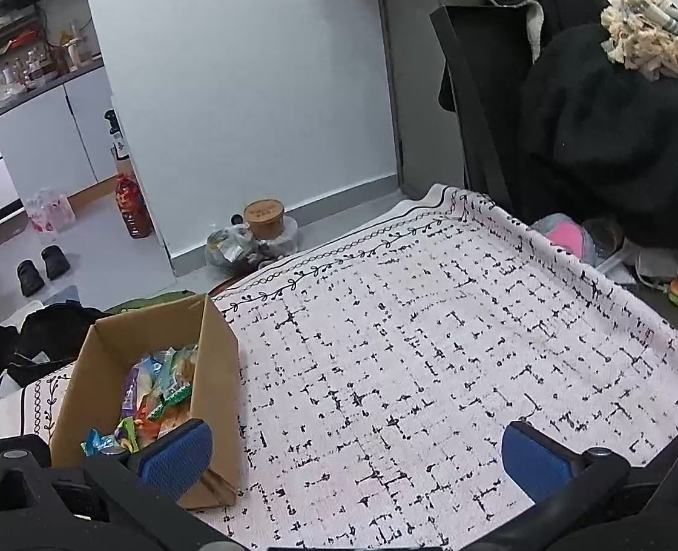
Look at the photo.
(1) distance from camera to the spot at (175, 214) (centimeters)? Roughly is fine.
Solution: Estimated at 145 centimeters.
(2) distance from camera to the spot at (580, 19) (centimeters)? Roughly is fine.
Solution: Estimated at 53 centimeters.
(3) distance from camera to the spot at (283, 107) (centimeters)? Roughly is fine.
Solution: Estimated at 142 centimeters.
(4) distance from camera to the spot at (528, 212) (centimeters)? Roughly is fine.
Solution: Estimated at 55 centimeters.
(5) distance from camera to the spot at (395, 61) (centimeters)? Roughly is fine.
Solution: Estimated at 144 centimeters.
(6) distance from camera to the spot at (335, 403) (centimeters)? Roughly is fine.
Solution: Estimated at 43 centimeters.
